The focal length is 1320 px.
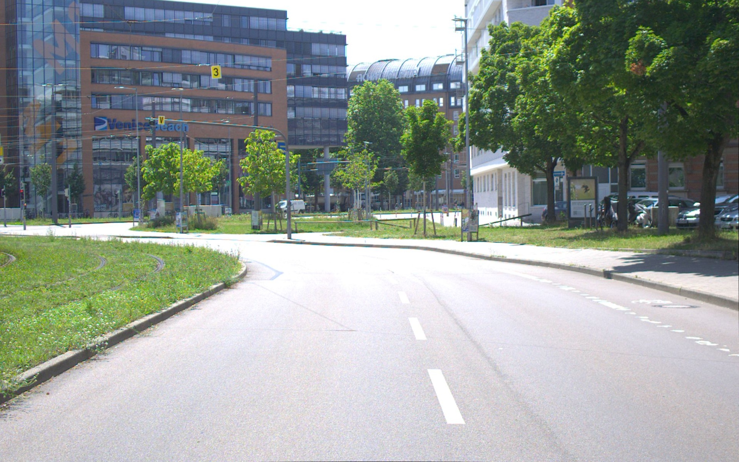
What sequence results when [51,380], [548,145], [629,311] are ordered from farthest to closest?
[548,145]
[629,311]
[51,380]

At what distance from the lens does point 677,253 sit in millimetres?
35471

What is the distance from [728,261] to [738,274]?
428 cm

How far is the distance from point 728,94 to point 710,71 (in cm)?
62

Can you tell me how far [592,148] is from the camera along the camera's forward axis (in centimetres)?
5442

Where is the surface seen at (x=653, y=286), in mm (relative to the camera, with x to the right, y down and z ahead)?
(5871, 1227, 27040)

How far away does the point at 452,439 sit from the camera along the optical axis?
893 centimetres

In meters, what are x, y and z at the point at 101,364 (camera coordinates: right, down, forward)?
(-2.60, 1.34, 12.89)

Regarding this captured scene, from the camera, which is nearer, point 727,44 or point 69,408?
point 69,408

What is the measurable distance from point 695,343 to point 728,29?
14963mm

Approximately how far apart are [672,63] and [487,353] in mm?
15836

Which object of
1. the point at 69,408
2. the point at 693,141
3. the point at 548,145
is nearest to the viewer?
the point at 69,408

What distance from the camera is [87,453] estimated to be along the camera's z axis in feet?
27.3

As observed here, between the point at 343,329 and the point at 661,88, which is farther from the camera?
the point at 661,88

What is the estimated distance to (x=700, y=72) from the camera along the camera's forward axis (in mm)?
28383

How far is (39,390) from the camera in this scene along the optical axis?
10.1 metres

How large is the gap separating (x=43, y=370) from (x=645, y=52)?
21.0 metres

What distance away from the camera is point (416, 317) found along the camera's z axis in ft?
62.3

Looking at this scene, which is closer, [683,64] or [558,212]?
[683,64]

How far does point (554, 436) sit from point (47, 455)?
3358 mm

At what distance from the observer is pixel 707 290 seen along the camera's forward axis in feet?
77.5

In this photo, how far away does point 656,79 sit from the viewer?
33.0 m

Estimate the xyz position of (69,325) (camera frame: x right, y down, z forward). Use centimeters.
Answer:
(-350, 116, 1550)
